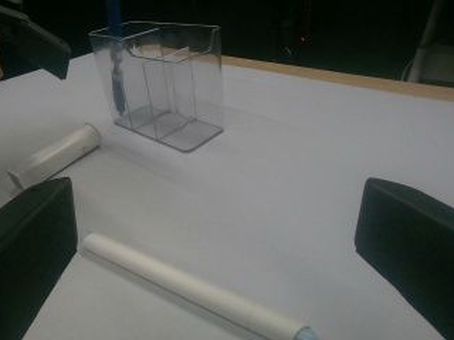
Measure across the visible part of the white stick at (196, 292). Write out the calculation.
Actual size ≈ 1.2 cm
Edges: (193, 302), (202, 280)
Size in pixels = √((202 − 193)² + (302 − 280)²) = 24 px
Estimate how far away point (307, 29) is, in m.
1.896
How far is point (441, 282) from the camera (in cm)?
6.9
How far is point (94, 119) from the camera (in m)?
0.384
